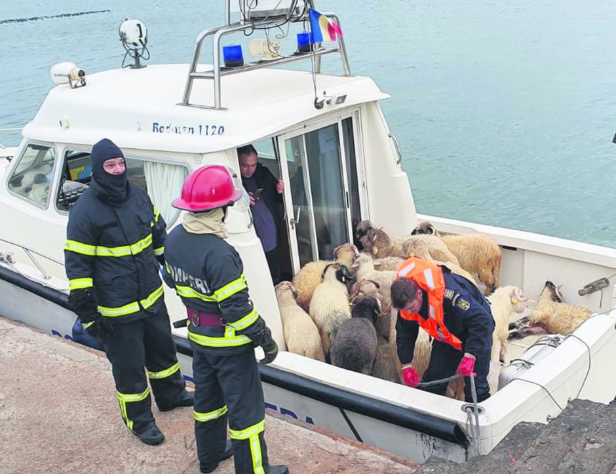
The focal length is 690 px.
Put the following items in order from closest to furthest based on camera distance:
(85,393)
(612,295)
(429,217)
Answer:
1. (85,393)
2. (612,295)
3. (429,217)

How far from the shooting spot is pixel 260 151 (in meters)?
6.19

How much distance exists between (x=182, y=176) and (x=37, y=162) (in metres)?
1.72

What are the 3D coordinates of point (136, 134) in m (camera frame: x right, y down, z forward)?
(-1.28, -0.77, 5.15)

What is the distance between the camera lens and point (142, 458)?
4043 millimetres

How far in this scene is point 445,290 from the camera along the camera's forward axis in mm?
4078

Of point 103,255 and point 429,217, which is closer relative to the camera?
point 103,255

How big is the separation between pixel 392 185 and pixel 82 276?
3.30m

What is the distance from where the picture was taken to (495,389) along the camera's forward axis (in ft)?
15.5

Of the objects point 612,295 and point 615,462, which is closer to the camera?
point 615,462

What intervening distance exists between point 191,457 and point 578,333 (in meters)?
2.65

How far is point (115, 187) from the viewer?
3762 mm

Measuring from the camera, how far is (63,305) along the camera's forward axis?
5648mm

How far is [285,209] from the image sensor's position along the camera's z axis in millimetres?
5477

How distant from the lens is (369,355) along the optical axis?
4812 mm

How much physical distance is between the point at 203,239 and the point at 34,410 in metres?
2.09

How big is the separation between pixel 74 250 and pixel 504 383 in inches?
110

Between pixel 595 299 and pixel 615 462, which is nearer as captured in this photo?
pixel 615 462

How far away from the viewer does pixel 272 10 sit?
514 cm

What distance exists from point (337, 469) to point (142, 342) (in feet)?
4.39

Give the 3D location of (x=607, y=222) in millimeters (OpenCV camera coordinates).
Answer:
(5641, -272, 13039)

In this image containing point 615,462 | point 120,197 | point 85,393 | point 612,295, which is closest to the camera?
point 615,462

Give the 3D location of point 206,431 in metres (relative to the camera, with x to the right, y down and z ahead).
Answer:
(-0.55, 1.05, 3.75)
